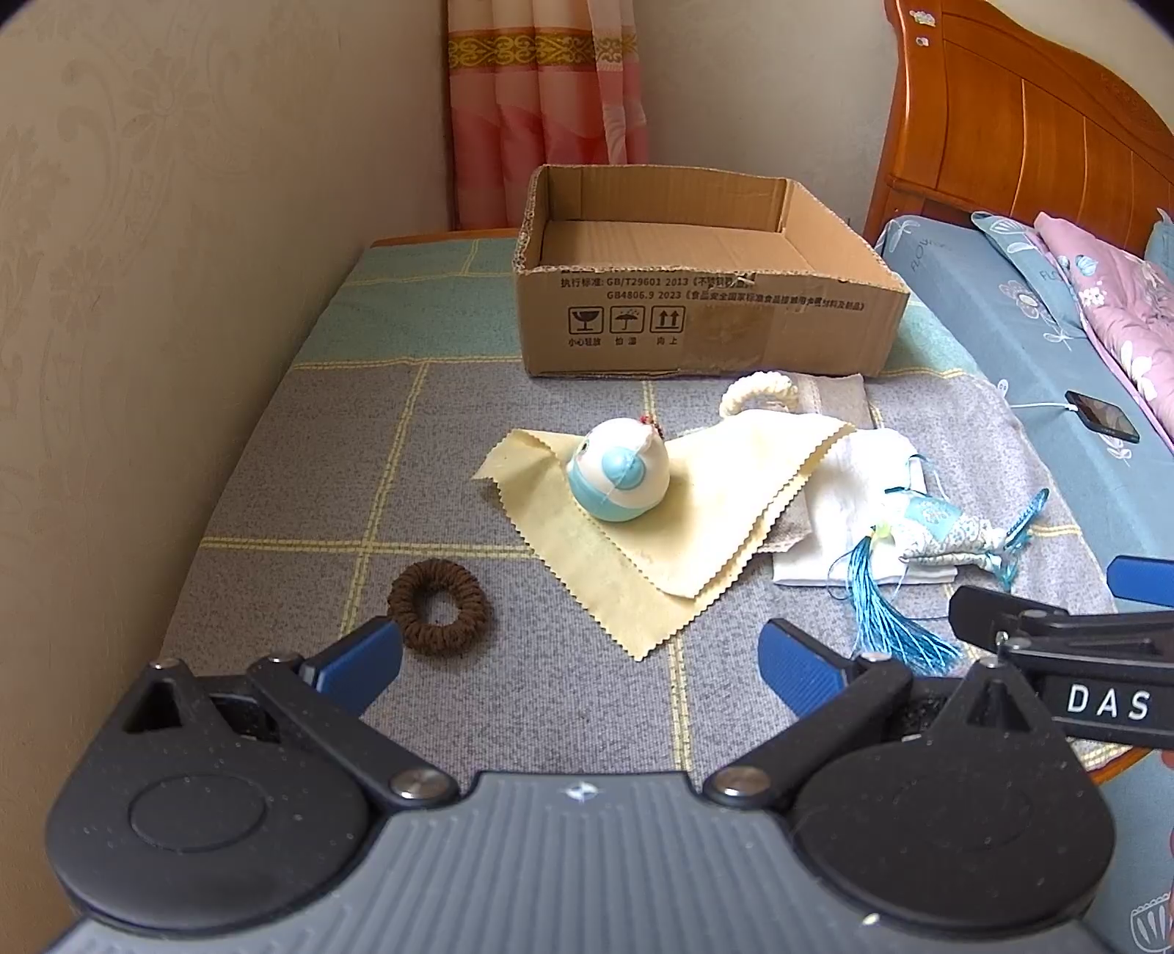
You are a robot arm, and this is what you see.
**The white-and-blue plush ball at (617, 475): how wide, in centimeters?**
5cm

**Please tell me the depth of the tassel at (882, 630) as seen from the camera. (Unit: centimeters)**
22cm

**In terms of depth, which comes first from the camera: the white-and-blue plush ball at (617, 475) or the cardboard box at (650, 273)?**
The white-and-blue plush ball

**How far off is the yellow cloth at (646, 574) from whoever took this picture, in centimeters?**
24cm

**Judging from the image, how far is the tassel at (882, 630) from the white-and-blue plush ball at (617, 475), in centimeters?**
14cm

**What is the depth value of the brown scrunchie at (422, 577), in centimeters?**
23cm

